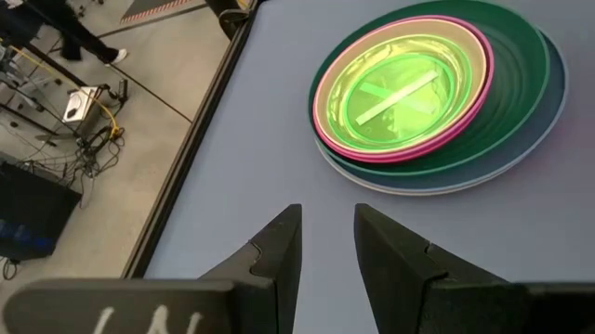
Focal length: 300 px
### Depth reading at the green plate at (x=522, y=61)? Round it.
30 centimeters

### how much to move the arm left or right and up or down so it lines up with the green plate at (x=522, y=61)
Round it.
21 centimeters to the right; 6 centimeters up

